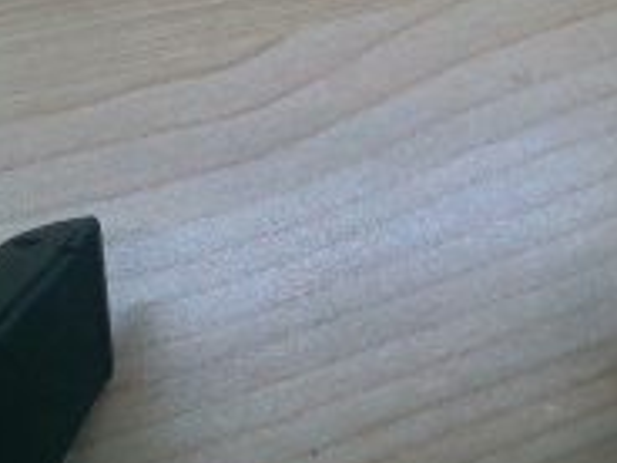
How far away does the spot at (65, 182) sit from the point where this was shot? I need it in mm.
Somewhere near 117 mm.

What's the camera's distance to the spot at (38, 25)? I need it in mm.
Approximately 129 mm.

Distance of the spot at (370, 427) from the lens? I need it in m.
0.103 m or so.

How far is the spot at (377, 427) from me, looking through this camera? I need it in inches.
Depth: 4.0 in.

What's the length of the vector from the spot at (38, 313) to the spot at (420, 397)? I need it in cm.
Looks like 5.5 cm.

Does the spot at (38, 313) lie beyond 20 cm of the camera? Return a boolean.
false

